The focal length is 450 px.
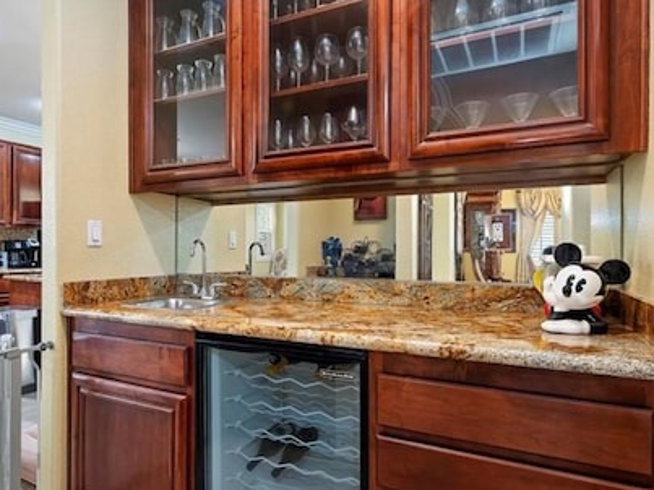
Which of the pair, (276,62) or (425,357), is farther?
(276,62)

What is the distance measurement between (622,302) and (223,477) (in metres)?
1.48

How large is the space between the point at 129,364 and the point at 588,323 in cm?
153

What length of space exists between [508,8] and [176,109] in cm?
146

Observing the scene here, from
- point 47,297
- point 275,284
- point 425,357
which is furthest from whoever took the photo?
point 275,284

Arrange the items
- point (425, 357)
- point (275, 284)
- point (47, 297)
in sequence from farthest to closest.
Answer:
point (275, 284)
point (47, 297)
point (425, 357)

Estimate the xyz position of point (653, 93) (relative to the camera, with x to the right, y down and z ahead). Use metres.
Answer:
(0.85, -0.39, 1.21)

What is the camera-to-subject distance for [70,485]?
5.83 ft

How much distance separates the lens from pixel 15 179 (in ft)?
17.1

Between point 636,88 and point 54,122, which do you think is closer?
point 636,88

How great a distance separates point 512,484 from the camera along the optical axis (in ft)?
3.57

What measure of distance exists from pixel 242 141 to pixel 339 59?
503 millimetres

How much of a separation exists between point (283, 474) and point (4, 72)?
161 inches

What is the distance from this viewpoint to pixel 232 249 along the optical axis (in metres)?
2.38

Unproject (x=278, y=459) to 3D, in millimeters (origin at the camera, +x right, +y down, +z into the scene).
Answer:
(-180, 783, 1609)

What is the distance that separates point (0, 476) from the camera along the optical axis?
163 cm

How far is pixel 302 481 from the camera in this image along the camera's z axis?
5.20ft

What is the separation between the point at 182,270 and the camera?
2.39 m

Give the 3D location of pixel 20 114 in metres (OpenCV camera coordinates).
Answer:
(-3.49, -1.48, 4.98)

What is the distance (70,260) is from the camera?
6.02 feet

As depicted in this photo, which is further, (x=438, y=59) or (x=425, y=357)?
(x=438, y=59)

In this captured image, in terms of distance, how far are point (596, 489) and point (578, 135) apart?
35.7 inches

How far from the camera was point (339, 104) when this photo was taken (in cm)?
177
